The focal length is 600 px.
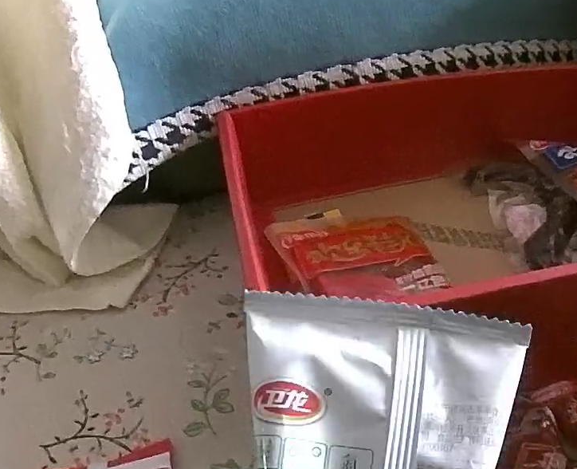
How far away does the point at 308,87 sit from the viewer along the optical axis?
34.0 cm

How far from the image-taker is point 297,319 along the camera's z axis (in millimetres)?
144

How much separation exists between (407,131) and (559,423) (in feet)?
0.66

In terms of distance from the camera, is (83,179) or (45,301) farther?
(45,301)

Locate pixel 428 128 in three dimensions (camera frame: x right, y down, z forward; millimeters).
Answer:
(83, -67, 355)

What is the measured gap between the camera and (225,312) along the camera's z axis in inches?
11.87

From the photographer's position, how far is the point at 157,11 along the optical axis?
0.31 meters

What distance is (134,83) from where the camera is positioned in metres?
0.30

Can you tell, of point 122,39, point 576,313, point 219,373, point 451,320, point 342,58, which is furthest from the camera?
point 342,58

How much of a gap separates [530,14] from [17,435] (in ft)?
1.32

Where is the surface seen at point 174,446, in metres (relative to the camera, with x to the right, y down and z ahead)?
(-0.051, 0.088, 0.240)

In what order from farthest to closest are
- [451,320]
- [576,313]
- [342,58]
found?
[342,58], [576,313], [451,320]

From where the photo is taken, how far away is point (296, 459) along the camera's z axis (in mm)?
126

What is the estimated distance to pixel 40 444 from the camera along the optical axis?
9.77 inches

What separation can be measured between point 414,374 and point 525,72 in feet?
0.91

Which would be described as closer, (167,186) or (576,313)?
(576,313)

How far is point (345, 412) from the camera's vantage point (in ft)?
0.43

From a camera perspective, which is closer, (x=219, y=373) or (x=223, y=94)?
(x=219, y=373)

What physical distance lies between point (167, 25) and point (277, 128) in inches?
3.45

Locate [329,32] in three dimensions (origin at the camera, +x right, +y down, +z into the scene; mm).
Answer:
(20, -118, 331)

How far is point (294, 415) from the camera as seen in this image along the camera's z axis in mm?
131

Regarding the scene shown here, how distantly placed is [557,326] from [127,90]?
9.32 inches

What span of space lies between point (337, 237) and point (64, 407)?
16.1cm
